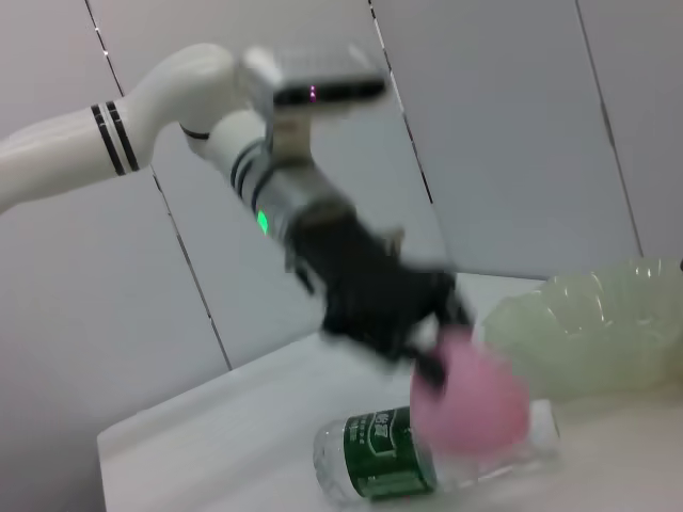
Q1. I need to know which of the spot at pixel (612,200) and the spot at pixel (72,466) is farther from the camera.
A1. The spot at pixel (72,466)

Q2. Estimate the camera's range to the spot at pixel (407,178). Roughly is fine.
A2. 1067 millimeters

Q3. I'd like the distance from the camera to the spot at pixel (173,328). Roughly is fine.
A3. 944 millimeters

